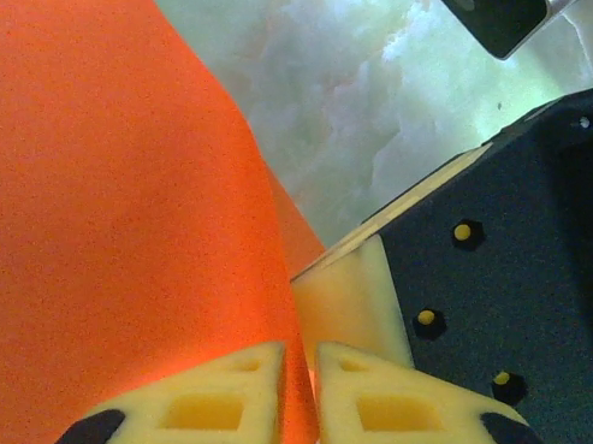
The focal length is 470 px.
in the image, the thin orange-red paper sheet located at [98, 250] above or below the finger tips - Above.
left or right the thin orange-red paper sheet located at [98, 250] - Left.
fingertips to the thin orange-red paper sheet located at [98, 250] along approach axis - 25 millimetres.
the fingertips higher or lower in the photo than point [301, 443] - Higher.
